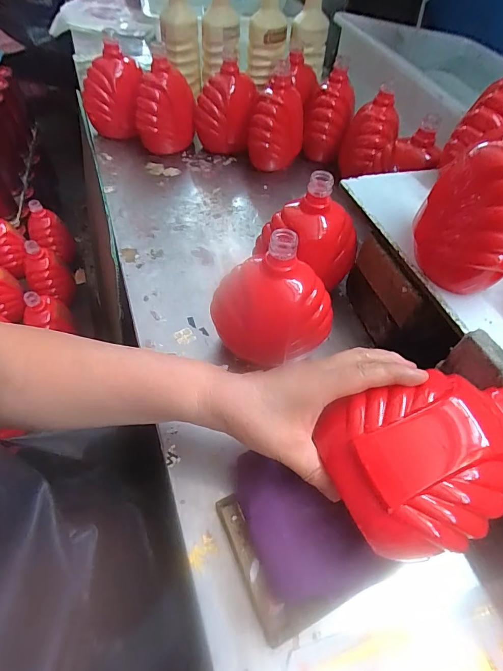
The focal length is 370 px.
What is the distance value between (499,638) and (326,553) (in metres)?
0.16

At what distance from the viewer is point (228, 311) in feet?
1.39

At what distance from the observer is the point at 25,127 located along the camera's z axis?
1.18 meters

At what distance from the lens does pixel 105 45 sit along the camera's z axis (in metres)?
0.63

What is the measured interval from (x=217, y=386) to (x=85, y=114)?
69.3cm

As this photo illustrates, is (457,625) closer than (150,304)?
Yes

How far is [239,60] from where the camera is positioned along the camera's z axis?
667 mm

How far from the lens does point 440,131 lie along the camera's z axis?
1.743 feet

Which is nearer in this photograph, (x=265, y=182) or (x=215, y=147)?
(x=265, y=182)

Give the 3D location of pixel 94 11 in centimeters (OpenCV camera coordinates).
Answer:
(-41.9, -86.2, 99.6)

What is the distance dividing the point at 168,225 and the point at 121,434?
1.137 feet

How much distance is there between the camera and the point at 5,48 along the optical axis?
47.11 inches

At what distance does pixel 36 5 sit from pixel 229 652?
1450 mm

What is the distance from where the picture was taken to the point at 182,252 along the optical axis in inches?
23.10

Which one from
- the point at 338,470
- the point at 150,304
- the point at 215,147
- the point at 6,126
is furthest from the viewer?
the point at 6,126

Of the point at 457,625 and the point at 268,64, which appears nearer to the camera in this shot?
the point at 457,625

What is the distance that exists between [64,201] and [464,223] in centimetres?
162.8

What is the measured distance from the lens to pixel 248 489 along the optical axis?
1.028 feet

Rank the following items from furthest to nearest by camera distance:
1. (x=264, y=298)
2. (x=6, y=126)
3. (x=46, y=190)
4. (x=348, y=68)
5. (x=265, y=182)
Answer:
(x=46, y=190) > (x=6, y=126) > (x=265, y=182) > (x=348, y=68) > (x=264, y=298)

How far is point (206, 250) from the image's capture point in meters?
0.60

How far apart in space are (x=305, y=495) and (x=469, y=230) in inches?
10.71

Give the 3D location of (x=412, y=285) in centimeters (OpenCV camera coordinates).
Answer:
(17.6, -5.4, 40.8)

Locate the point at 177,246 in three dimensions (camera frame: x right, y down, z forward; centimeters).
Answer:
(-11.7, -14.2, 59.7)
